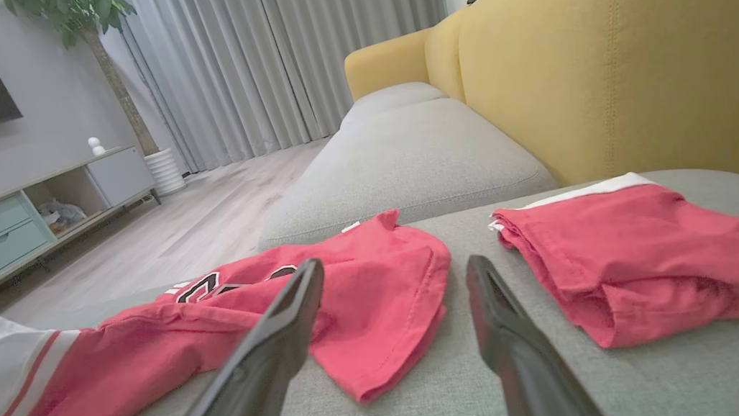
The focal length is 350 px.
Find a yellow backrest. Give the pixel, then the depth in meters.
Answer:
column 634, row 60, 0.466 metres
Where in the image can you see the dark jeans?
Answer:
Dark jeans not found.
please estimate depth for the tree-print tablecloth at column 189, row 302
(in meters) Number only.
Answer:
Can't see any tree-print tablecloth.
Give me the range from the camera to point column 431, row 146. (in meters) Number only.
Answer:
0.766
